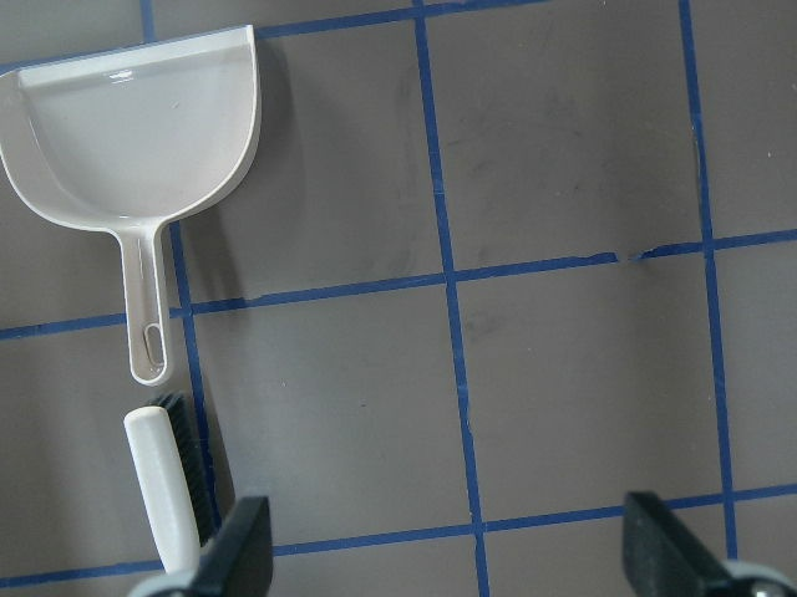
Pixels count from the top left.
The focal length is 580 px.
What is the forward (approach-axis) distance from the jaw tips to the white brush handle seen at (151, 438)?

Looking down the gripper's axis, the fingertips are behind the white brush handle seen at (151, 438) by 12.5 in.

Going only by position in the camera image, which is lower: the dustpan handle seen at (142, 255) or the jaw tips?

In the camera image, the jaw tips appear lower than the dustpan handle seen at (142, 255).

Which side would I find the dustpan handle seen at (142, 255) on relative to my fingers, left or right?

Horizontally, the dustpan handle seen at (142, 255) is offset from the gripper to the left.

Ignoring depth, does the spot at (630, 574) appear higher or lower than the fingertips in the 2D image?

The spot at (630, 574) is lower in the 2D image.

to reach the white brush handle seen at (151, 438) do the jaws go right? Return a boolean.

false

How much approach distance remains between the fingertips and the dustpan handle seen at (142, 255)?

The forward distance from the fingertips along the gripper's axis to the dustpan handle seen at (142, 255) is 12.6 in.

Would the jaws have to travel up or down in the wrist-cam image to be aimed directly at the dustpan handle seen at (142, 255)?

To line up on the dustpan handle seen at (142, 255), the camera view shows the gripper should go up.

